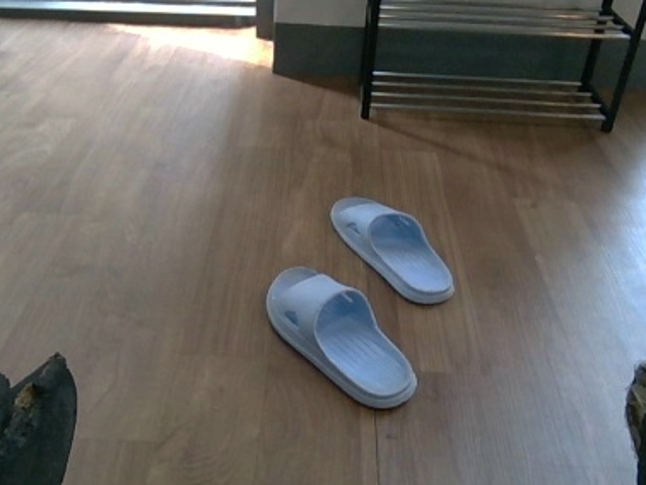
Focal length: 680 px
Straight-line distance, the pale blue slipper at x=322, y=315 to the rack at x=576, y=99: 100.3 centimetres.
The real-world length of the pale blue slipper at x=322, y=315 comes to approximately 21.8 centimetres.
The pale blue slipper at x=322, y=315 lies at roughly 76.8 centimetres from the camera.
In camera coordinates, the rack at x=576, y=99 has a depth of 147.8 centimetres.
